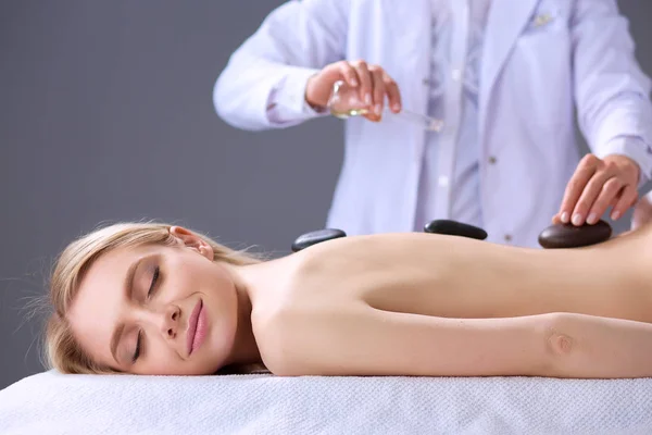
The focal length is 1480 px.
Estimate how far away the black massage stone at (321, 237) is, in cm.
158.2
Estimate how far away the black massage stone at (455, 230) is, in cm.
158.1
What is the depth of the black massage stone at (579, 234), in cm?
156.6
